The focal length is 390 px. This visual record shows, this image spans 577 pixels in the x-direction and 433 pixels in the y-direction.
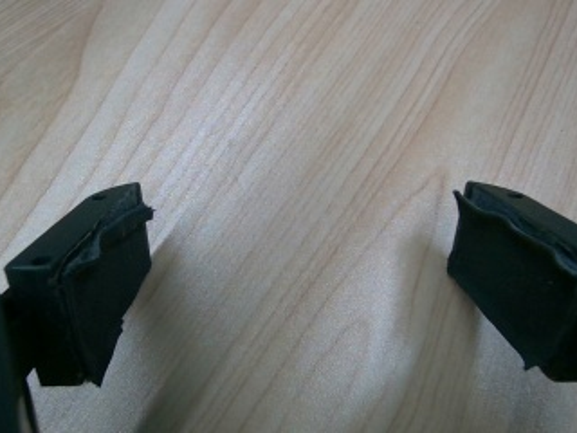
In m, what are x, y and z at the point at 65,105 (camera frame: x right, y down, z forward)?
(-0.070, -0.035, 0.120)

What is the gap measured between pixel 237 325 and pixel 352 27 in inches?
4.26

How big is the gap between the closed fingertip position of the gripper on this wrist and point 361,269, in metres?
0.020

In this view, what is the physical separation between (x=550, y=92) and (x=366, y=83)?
0.195ft

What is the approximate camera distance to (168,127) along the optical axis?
11.8cm

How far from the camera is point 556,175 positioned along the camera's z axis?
11.6 centimetres

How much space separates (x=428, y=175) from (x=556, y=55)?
7.1 centimetres

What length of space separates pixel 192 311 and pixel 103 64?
89 mm

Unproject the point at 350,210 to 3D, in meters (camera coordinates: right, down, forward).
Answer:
(0.017, -0.002, 0.108)

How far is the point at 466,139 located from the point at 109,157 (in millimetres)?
107

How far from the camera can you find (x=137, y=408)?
86 millimetres

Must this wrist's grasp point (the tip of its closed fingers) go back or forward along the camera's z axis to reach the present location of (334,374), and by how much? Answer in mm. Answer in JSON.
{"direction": "back", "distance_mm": 21}

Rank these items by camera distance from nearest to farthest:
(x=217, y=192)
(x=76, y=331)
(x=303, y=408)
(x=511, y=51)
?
(x=76, y=331) → (x=303, y=408) → (x=217, y=192) → (x=511, y=51)

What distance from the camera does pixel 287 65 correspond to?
0.425 ft

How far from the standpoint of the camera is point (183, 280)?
9.8 centimetres

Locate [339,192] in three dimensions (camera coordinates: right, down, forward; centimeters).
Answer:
(1.4, -0.7, 11.1)

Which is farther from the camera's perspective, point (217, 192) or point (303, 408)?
point (217, 192)

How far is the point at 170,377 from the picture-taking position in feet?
0.292

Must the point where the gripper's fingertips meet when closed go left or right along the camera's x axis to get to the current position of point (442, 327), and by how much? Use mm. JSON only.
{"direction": "right", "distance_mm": 32}

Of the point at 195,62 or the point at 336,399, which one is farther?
the point at 195,62

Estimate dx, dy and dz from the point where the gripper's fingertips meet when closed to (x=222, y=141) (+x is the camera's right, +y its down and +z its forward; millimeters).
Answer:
(-25, -24, 4)

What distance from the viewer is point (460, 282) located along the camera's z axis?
9.7cm

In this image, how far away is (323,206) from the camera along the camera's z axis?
109 mm

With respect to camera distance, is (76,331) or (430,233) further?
(430,233)

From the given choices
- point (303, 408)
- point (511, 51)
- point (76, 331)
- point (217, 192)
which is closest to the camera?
point (76, 331)

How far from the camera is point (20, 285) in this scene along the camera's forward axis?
59mm

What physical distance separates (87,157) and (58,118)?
0.061ft
